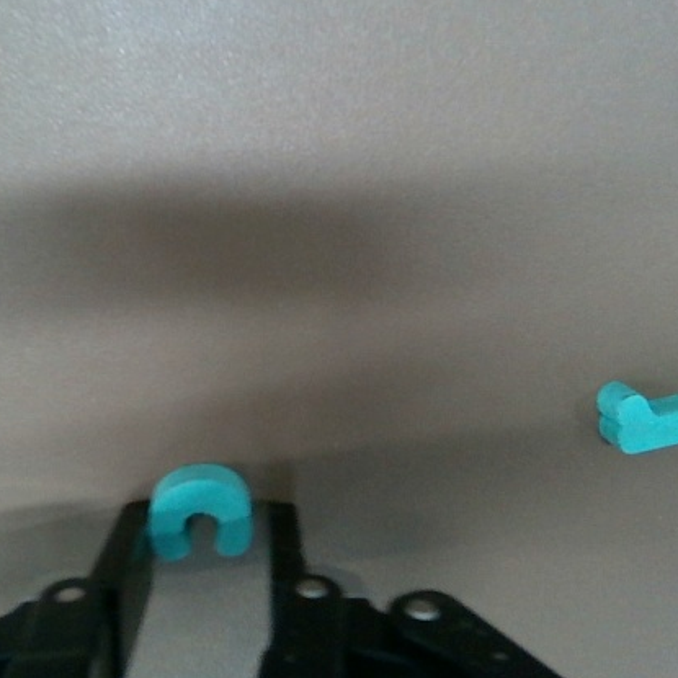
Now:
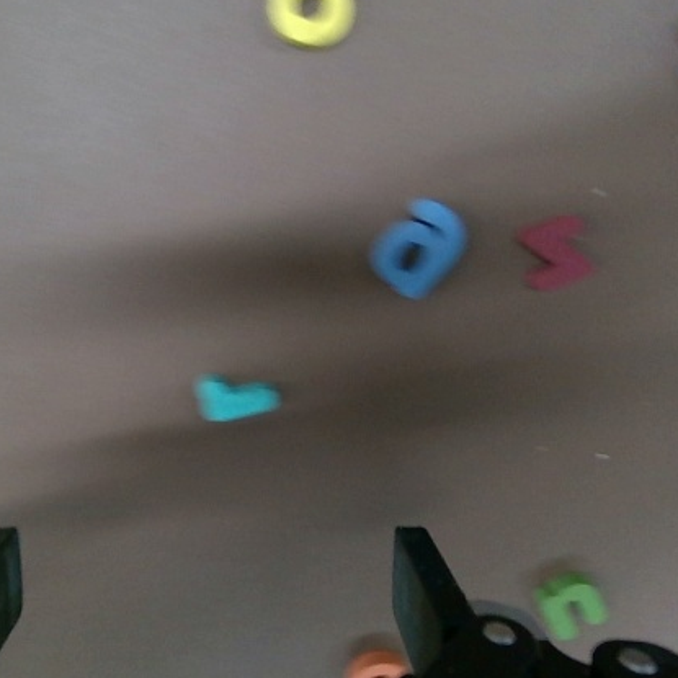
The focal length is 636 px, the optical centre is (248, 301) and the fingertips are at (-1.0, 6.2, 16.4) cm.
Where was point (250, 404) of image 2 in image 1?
[677, 428]
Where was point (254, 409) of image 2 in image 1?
out of view
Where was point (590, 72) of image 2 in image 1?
out of view
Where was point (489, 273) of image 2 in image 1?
out of view
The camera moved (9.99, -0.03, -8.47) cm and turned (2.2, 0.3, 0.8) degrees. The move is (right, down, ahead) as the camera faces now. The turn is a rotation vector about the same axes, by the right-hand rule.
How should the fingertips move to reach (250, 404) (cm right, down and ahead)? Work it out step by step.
Same point in image 1: (677, 428)
Lens distortion: small
With the camera's turn undone = (677, 428) rotated by (-2.2, -0.3, -0.8) degrees = (678, 447)
Shift in x = 678 − 250 = 428 px
Pixels from centre = 678 − 248 = 430 px
Depth = (focal length × move right − pixels from centre × move ahead) / shift = (636 × 9.99 − 430 × (-8.47)) / 428 = (6353.64 − (-3642.1)) / 428 = 9995.74 / 428 = 23.4 cm
Right of the camera = (x − centre x) × depth / focal length = (250 − 248) × 23.4 / 636 = 0.1 cm
Down from the camera = (y − centre y) × depth / focal length = (404 − 301) × 23.4 / 636 = 3.8 cm
From the fingertips = (right, down, depth) − fingertips = (0.1, 3.8, 23.4) − (-1.0, 6.2, 16.4) = (1.1, -2.4, 7.0) cm
Between the fingers? no
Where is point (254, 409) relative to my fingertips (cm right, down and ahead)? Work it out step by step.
Same point in image 1: out of view, so can't triangulate
Estimated depth ≈ 23.5 cm
Right of the camera = (x − centre x) × depth / focal length = (254 − 248) × 23.5 / 636 = 0.2 cm
Down from the camera = (y − centre y) × depth / focal length = (409 − 301) × 23.5 / 636 = 4.0 cm
From the fingertips = (right, down, depth) − fingertips = (0.2, 4.0, 23.5) − (-1.0, 6.2, 16.4) = (1.2, -2.2, 7.1) cm
Between the fingers? no
